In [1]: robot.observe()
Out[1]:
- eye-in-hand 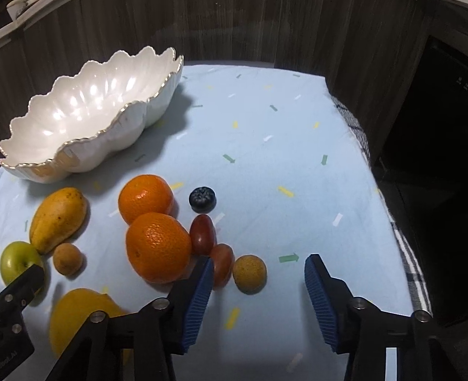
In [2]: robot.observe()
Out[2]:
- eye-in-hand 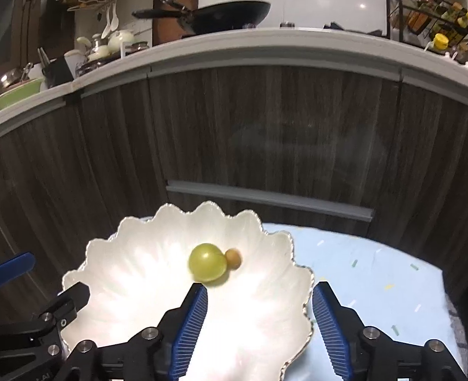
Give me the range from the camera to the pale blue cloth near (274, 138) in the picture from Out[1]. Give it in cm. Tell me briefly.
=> About 23.8 centimeters.
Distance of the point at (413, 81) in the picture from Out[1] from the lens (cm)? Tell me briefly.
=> The camera is 42.9 centimeters from the point at (413, 81) in the picture from Out[1].
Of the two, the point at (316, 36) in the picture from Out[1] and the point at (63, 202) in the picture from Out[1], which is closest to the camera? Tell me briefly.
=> The point at (63, 202) in the picture from Out[1], by the look of it.
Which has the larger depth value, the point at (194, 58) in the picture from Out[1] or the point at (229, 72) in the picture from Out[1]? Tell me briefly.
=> The point at (194, 58) in the picture from Out[1] is more distant.
